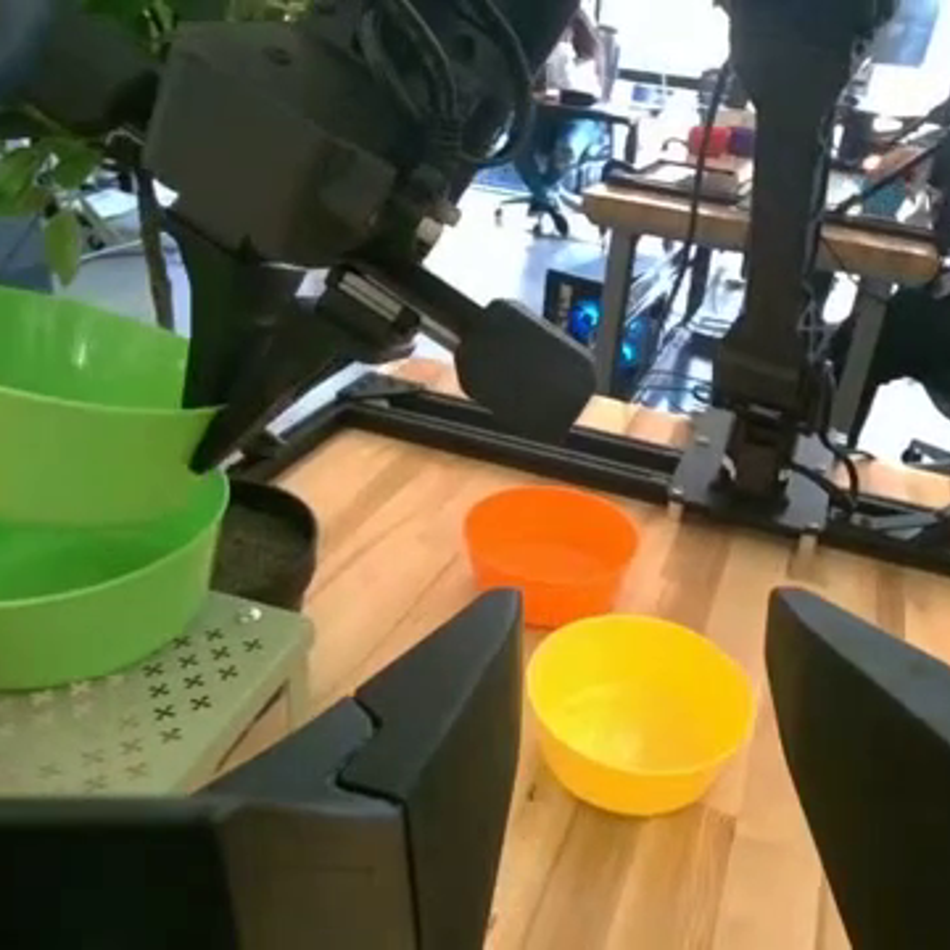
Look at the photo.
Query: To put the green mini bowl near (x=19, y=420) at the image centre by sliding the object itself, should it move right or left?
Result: right
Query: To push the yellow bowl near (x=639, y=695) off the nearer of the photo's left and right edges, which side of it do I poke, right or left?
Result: left
